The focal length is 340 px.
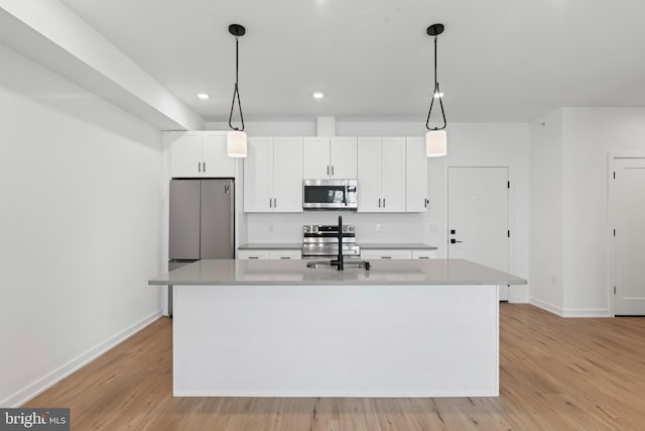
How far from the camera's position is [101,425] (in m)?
2.10

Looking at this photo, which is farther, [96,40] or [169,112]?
[169,112]

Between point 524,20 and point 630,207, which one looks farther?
point 630,207

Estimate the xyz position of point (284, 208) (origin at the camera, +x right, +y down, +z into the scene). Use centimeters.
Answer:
(-52, -10, 468)

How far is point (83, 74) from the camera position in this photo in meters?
2.70

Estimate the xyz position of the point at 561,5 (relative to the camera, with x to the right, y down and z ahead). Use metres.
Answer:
(1.60, -1.40, 2.28)

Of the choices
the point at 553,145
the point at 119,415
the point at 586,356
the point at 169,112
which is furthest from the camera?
the point at 553,145

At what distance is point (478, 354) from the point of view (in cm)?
241

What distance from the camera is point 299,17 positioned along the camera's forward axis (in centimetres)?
242

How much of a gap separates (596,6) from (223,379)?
3621 millimetres

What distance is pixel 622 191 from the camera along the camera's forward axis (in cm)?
443

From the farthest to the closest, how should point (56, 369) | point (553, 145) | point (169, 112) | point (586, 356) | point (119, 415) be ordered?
point (553, 145) → point (169, 112) → point (586, 356) → point (56, 369) → point (119, 415)

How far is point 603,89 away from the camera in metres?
3.79

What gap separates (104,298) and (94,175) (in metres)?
1.18

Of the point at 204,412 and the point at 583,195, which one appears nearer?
the point at 204,412

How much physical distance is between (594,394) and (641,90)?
11.2 feet

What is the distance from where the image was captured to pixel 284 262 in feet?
9.68

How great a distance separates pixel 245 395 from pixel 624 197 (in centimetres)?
514

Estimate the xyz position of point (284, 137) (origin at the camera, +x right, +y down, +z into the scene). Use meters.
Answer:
(-0.52, -1.06, 4.64)

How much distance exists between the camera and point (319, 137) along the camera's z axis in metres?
4.65

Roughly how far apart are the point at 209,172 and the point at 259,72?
161 centimetres

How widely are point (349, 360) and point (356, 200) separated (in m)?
2.50

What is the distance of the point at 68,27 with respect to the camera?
7.59ft
